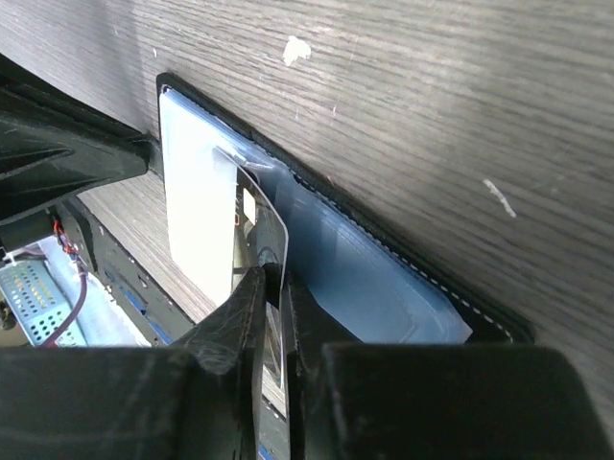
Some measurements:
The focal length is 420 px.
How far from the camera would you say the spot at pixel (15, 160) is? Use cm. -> 17.0 cm
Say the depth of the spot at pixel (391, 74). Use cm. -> 9.7 cm
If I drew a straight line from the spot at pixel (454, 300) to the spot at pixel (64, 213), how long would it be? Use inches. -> 16.0 in
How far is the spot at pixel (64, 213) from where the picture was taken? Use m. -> 0.399 m
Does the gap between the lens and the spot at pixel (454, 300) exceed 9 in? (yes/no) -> No
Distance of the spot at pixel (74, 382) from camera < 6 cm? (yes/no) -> Yes
